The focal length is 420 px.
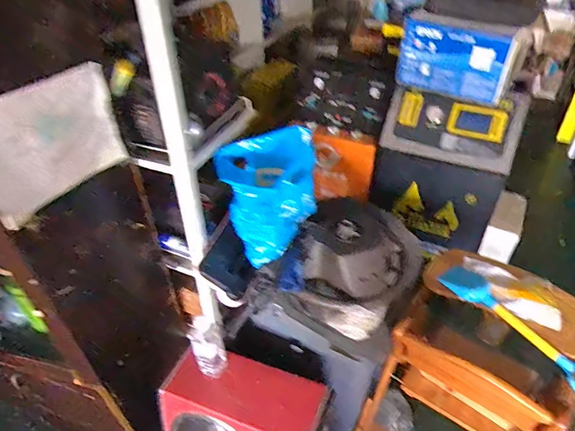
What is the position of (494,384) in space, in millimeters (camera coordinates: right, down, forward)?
(501, 411, 995)

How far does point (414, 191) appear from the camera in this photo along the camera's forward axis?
192.0 cm

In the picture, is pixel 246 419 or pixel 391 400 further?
pixel 391 400

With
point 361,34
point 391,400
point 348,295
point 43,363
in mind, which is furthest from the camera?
point 361,34

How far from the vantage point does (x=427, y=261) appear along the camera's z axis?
4.388ft

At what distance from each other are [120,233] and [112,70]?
1.330 ft

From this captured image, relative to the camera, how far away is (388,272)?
46.53 inches

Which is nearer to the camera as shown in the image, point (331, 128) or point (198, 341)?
point (198, 341)

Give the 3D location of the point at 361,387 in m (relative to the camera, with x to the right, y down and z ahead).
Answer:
(0.237, 0.546, 1.321)

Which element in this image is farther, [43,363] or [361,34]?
[361,34]

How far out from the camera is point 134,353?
133.8cm

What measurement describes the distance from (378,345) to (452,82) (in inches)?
43.51

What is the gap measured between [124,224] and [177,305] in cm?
36.3

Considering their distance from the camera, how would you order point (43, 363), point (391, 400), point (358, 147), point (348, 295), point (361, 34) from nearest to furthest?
point (348, 295) < point (43, 363) < point (391, 400) < point (358, 147) < point (361, 34)

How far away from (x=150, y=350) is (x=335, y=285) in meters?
0.700

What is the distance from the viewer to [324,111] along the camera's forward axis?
6.664ft

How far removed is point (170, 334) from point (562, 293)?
124.1 cm

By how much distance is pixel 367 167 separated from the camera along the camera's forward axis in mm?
1998

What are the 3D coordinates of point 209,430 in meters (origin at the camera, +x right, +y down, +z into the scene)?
(-0.214, 0.597, 1.163)

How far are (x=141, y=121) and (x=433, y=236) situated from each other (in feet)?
4.629

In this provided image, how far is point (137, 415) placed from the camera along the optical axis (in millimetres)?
1457

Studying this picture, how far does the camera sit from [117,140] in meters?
1.028

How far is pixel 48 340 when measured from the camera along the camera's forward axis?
1.163 metres
